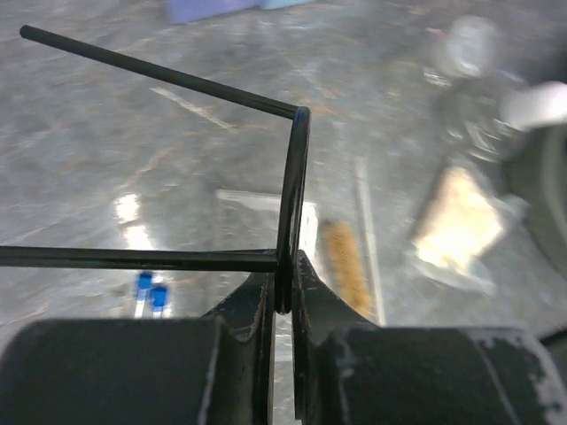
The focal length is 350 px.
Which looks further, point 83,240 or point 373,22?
point 373,22

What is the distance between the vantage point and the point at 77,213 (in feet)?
0.847

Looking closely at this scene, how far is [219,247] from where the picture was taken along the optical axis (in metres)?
0.290

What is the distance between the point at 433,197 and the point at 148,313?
0.280 meters

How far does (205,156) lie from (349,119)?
0.129 metres

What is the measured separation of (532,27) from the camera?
1.150 ft

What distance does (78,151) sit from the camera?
9.98 inches

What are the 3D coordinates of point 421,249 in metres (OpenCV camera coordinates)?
(0.129, 0.034, 0.336)

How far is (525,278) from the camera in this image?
389mm

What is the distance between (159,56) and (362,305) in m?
0.265

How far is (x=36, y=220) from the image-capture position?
251mm

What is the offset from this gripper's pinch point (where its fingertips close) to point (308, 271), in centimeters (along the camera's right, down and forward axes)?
(0.8, 0.0, -3.5)

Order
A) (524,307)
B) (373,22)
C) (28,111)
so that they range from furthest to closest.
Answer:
(524,307) > (373,22) > (28,111)

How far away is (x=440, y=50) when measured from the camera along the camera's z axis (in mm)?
246

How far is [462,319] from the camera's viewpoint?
1.217ft

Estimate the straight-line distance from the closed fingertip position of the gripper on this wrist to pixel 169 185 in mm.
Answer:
160

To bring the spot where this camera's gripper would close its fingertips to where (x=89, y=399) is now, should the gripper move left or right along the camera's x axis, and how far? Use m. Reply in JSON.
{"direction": "left", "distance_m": 0.016}

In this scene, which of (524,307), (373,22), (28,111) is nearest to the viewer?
(28,111)

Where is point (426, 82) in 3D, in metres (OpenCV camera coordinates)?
(0.130, -0.124, 0.325)

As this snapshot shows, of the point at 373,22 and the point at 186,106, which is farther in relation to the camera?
the point at 373,22

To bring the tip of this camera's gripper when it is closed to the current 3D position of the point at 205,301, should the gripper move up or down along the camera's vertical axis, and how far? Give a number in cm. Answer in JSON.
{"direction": "down", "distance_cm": 5.5}

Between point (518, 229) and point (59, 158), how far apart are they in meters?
0.442

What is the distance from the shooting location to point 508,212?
339mm

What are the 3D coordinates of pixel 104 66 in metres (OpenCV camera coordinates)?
(-0.135, -0.108, 0.252)

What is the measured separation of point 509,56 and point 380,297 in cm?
27.6

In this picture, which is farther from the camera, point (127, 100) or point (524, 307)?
point (524, 307)

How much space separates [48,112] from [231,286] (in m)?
0.189
